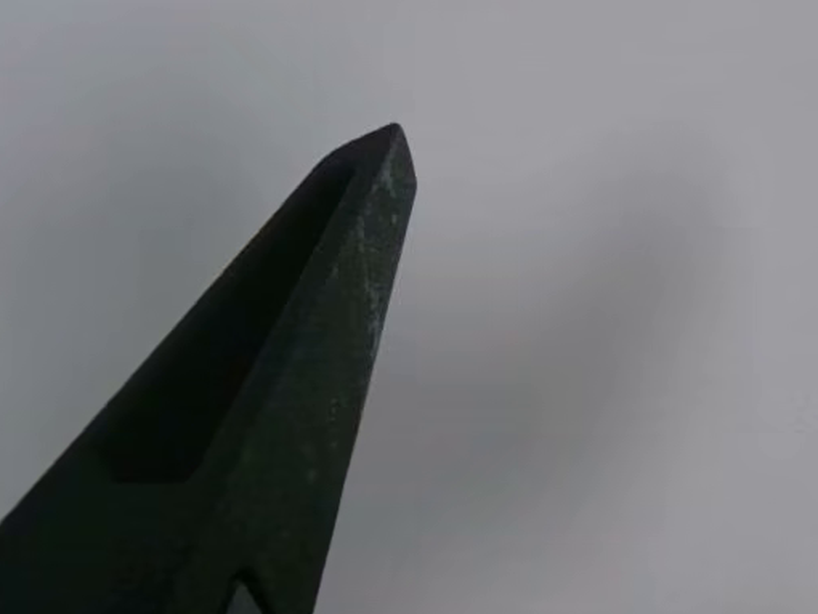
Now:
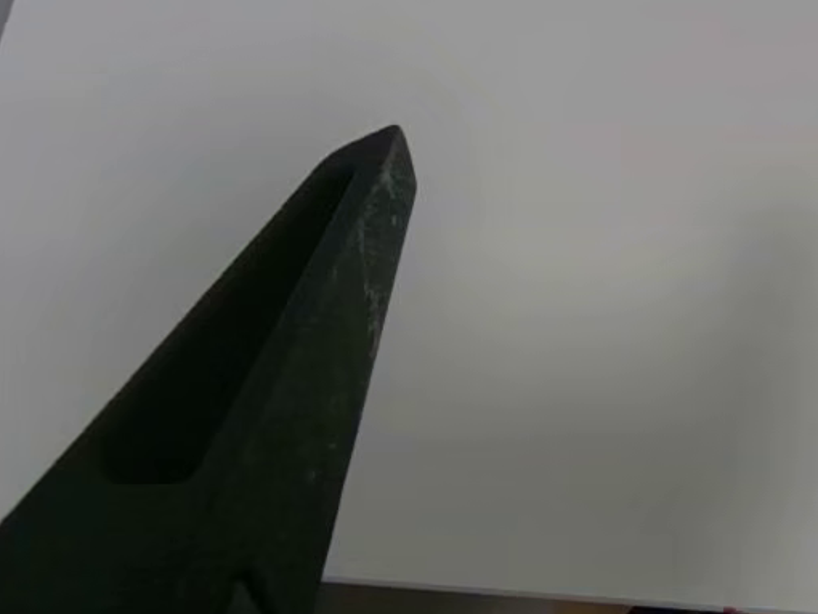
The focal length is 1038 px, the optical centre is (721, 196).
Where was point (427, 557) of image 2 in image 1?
out of view
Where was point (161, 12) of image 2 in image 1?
out of view
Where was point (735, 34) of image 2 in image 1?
[523, 256]
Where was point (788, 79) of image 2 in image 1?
[580, 293]
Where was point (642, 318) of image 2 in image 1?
[489, 552]
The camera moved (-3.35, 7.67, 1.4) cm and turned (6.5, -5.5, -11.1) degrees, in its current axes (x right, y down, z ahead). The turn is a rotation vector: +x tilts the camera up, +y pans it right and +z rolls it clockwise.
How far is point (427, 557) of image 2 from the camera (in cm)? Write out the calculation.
In image 1: out of view, so can't triangulate
Depth by eye ≈ 21.7 cm
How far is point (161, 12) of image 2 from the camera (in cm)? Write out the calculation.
In image 1: out of view, so can't triangulate
Depth by eye ≈ 26.8 cm
